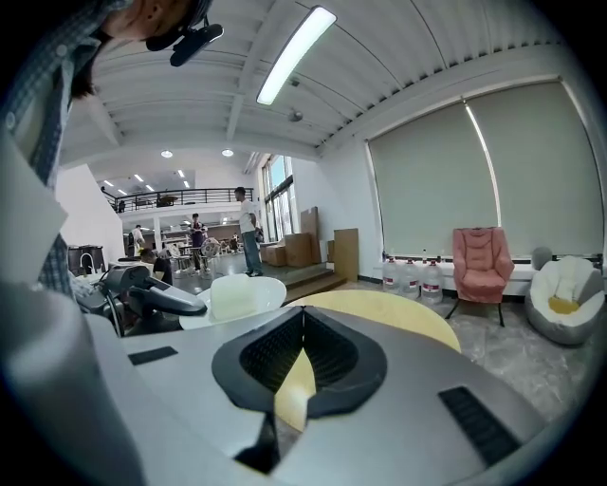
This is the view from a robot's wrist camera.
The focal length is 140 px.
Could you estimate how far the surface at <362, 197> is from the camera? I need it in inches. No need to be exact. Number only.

90

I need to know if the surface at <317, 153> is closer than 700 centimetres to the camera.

Yes.

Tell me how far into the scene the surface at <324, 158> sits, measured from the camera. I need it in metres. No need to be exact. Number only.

2.87

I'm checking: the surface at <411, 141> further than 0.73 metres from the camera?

Yes.

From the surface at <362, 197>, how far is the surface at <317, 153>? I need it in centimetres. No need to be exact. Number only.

154

